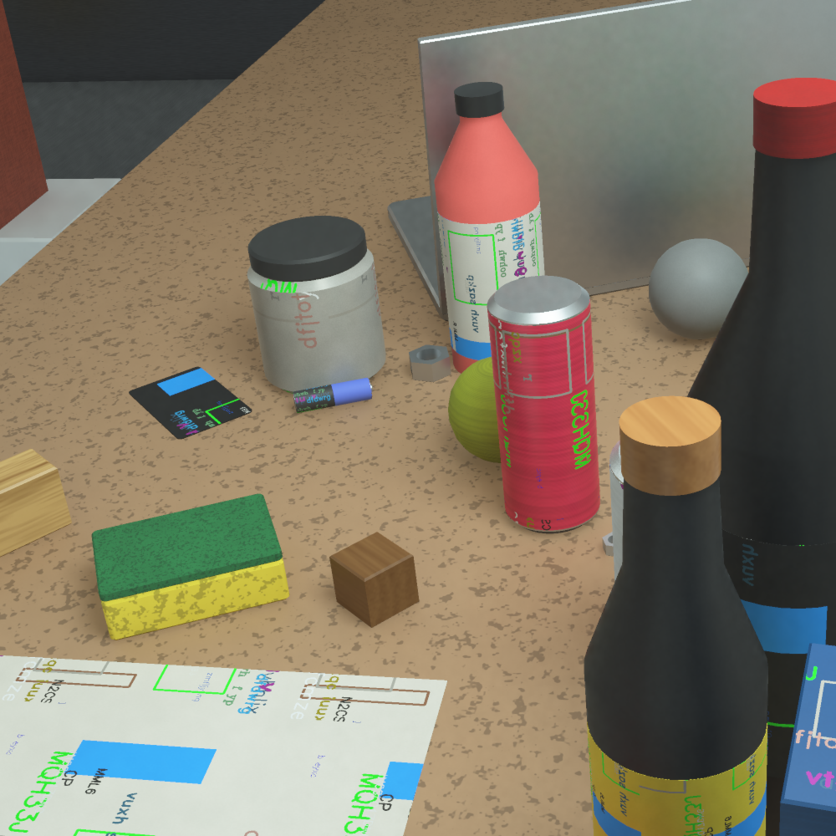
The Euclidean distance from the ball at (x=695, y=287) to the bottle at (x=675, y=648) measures 20.3 in.
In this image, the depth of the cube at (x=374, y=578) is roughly 28.6 in.
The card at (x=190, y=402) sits 38.1 in from the camera.
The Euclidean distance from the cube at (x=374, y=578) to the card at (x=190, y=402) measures 11.4 in.
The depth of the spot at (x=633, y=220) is 40.0 in.
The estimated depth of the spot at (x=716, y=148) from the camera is 39.3 in.
